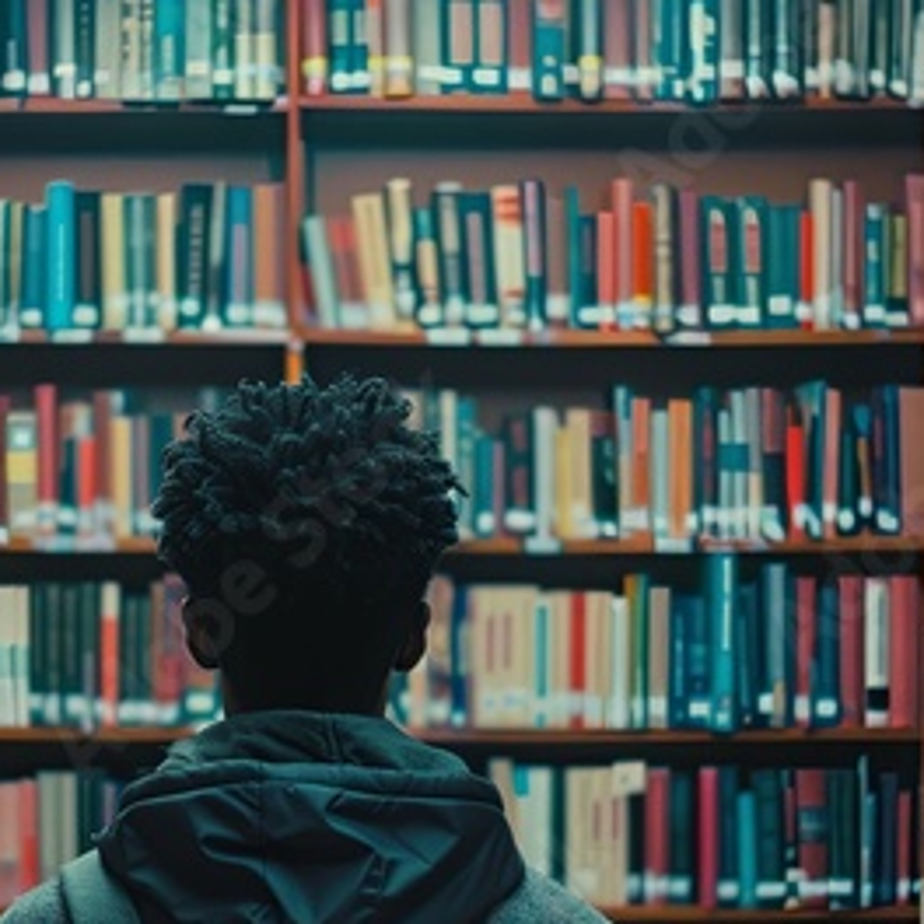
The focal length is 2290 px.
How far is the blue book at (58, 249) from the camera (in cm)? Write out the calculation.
Opposite edges: (60, 181), (60, 336)
Physical span ~ 28.2 cm
Span in the image = 336 - 181 = 155 px
Depth = focal length * physical span / span in the image = 2290 * 28.2 / 155 = 416.6 cm
